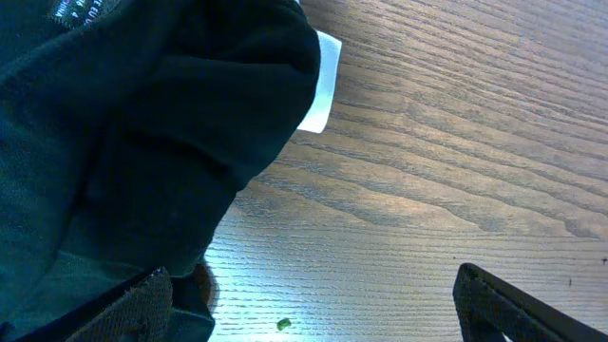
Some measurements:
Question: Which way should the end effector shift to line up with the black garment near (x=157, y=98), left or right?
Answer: left

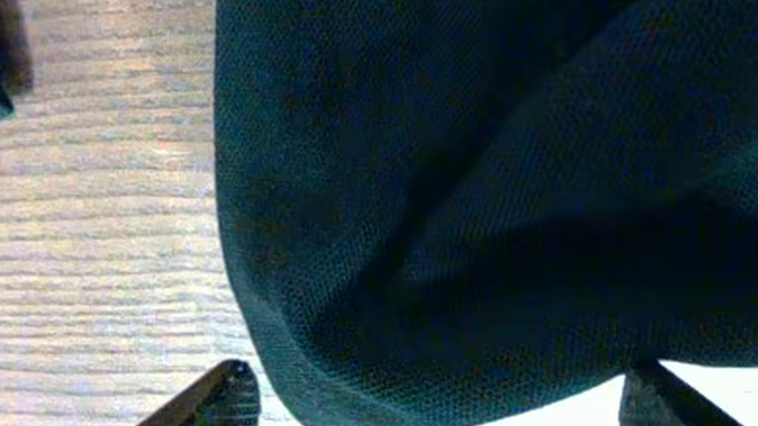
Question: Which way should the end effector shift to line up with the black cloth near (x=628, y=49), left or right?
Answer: right

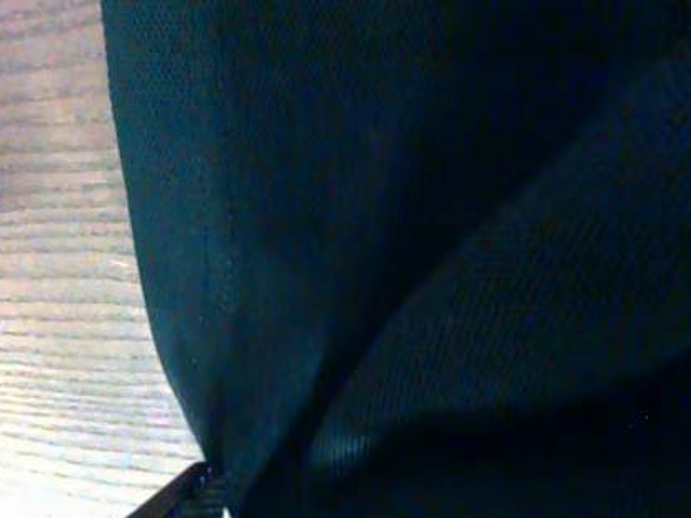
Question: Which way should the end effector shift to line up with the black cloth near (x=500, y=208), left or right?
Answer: right

